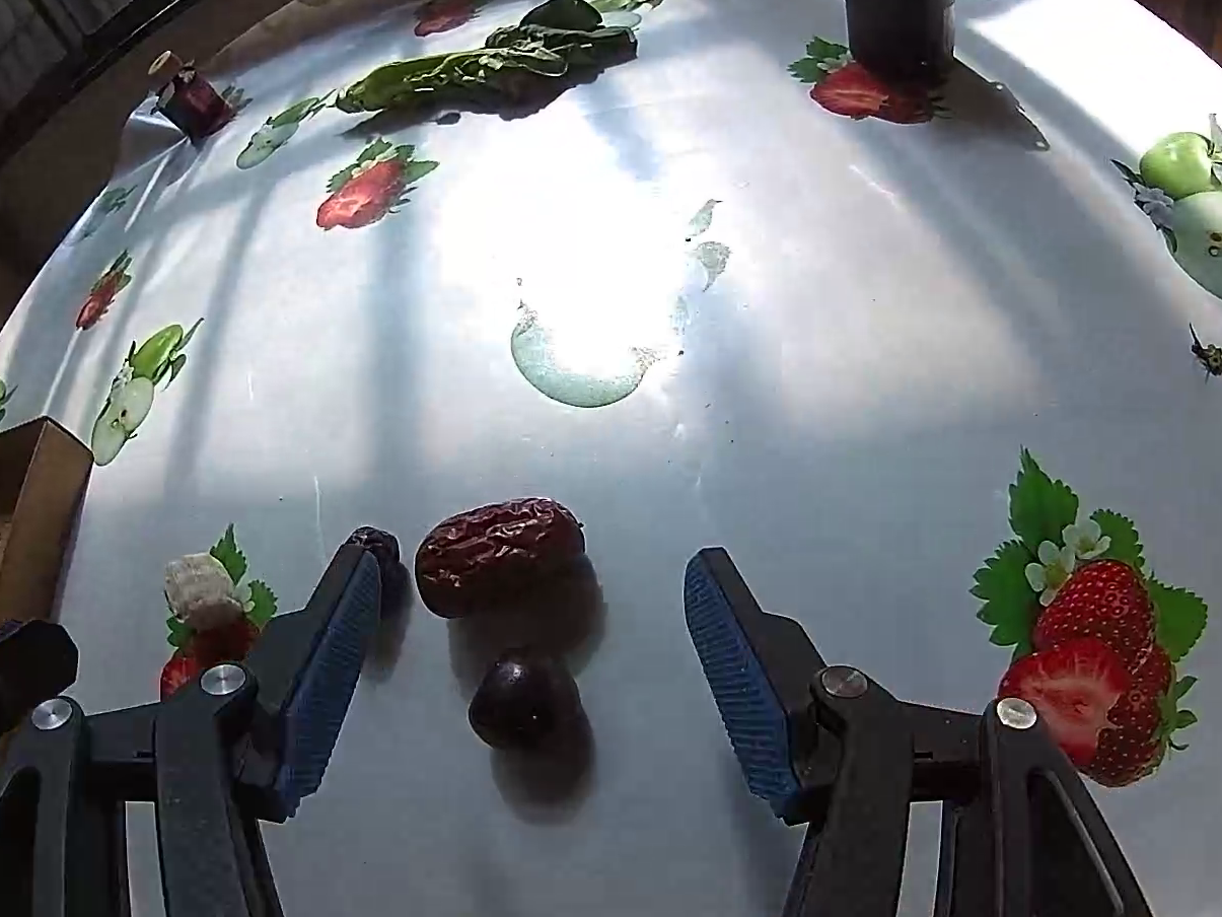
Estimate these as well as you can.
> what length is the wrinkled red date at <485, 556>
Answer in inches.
That's around 1.7 inches.
